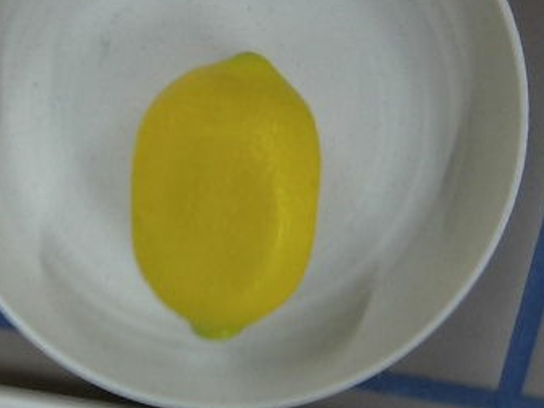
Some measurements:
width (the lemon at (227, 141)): 57 mm.
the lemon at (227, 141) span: 87 mm.
